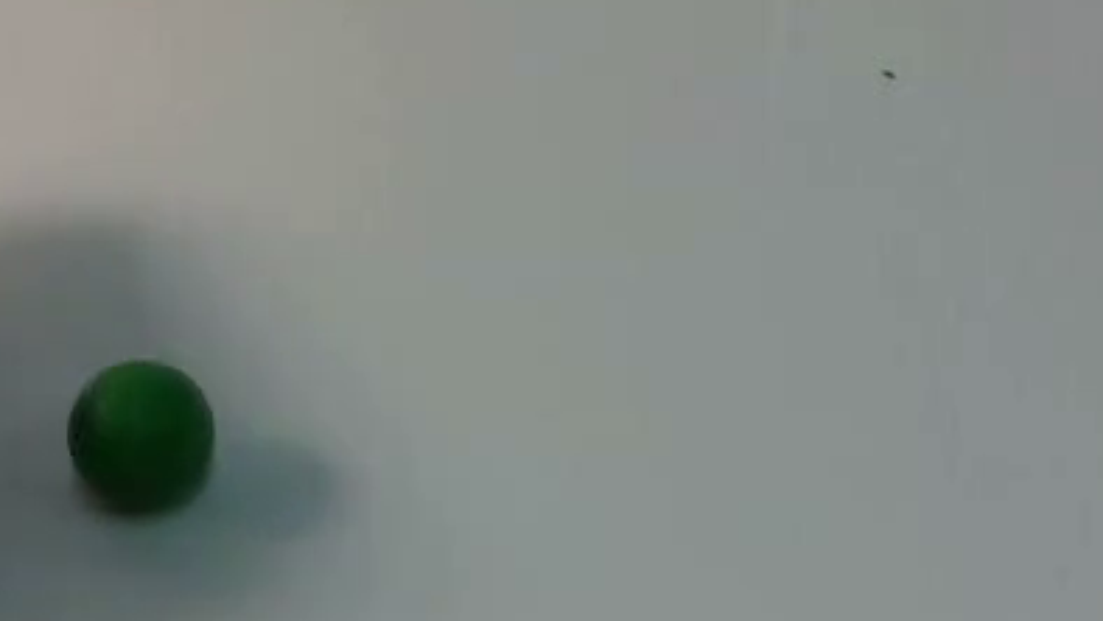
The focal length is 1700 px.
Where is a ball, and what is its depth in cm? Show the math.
Pixel: (141, 437)
Endpoints: (141, 362), (141, 516)
Apparent size = 516 - 362 = 154 px
Actual size ≈ 4.7 cm
Depth = focal length * actual size / apparent size = 1700 * 4.7 / 154 = 51.9 cm
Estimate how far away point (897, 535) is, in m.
0.514
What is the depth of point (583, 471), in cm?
53.6
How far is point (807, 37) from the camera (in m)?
0.691
